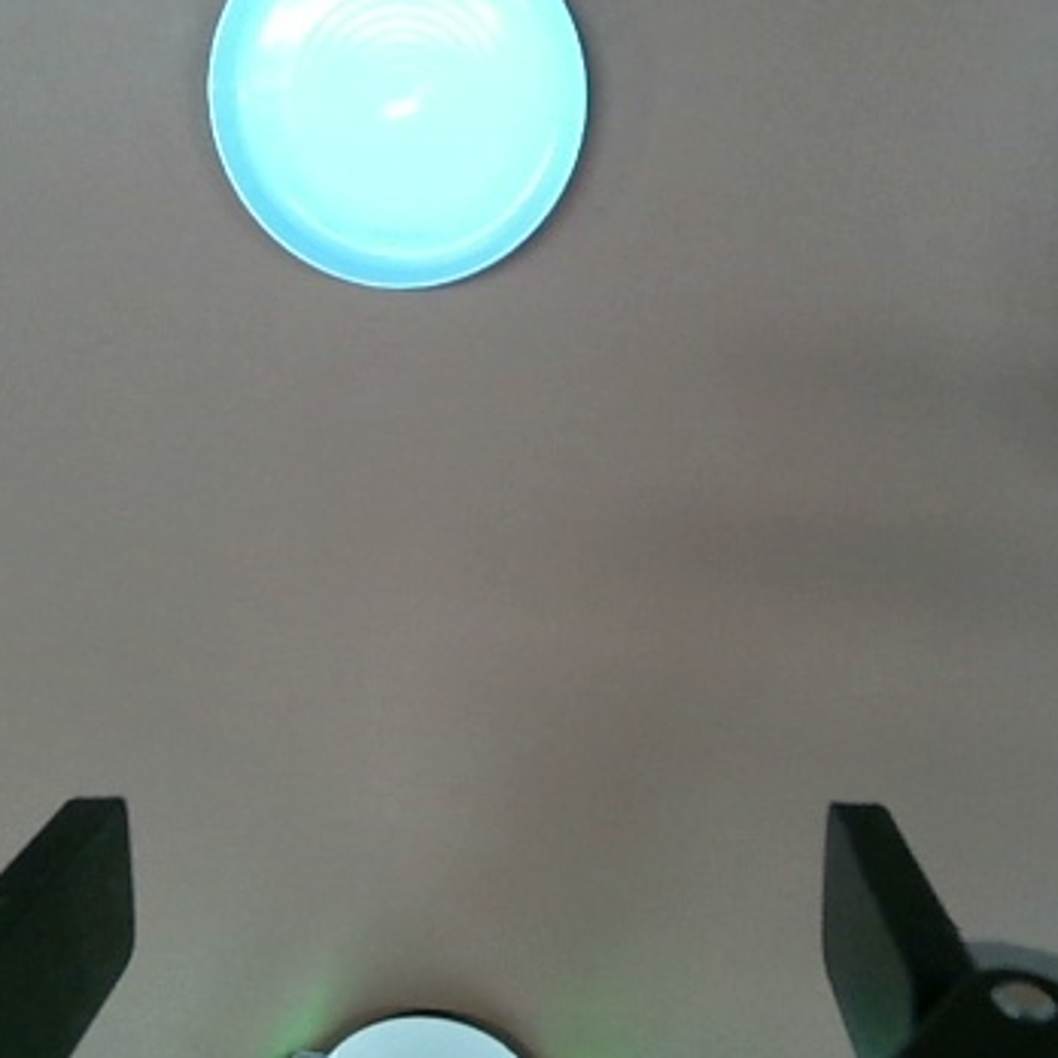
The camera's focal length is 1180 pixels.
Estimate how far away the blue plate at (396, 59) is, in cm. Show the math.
Physical size: about 18.4 cm
Edges: (211, 92), (585, 92)
Apparent size = 585 - 211 = 374 px
Distance = focal length * physical size / apparent size = 1180 * 18.4 / 374 = 58.1 cm
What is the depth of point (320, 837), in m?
0.686
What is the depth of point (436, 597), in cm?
64.9
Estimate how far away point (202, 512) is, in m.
0.644
